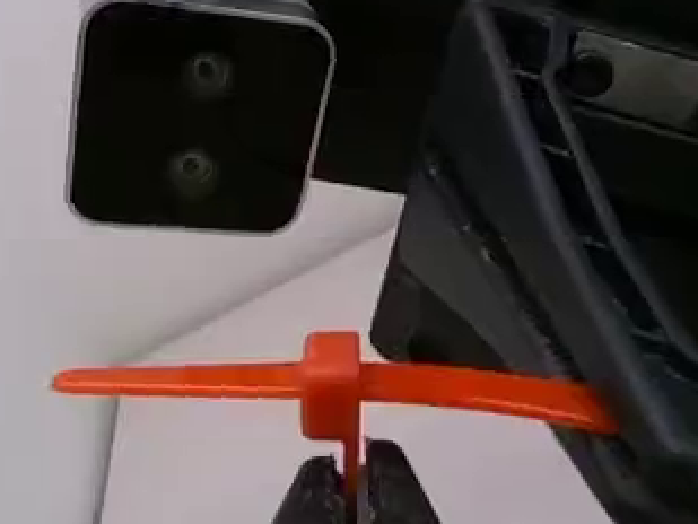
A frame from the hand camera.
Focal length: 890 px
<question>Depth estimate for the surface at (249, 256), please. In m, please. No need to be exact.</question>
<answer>1.00</answer>
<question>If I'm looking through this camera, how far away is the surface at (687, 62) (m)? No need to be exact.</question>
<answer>0.13</answer>
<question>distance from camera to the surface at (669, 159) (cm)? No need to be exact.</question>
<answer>13</answer>
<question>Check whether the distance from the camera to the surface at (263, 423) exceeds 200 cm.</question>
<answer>nope</answer>
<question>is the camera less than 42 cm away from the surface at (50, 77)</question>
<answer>nope</answer>
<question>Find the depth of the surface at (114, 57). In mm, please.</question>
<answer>138</answer>
